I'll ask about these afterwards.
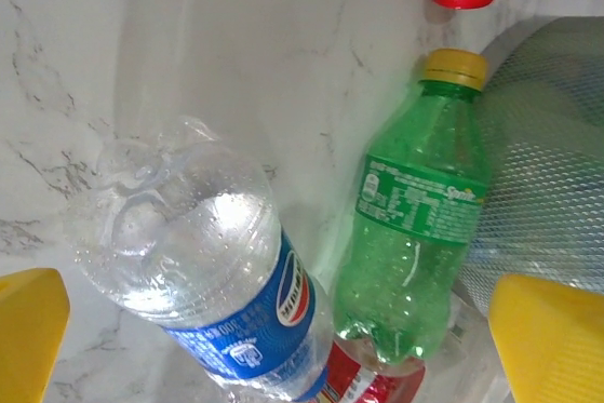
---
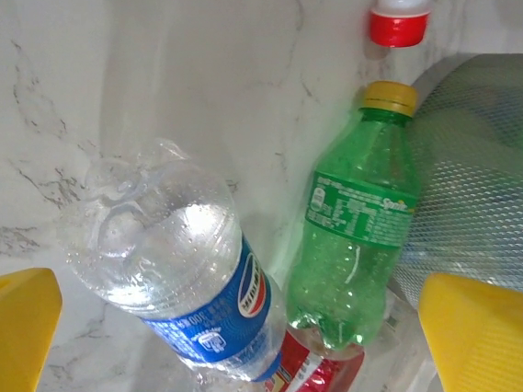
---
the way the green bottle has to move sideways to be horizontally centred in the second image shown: left.
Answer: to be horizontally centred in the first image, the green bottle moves left.
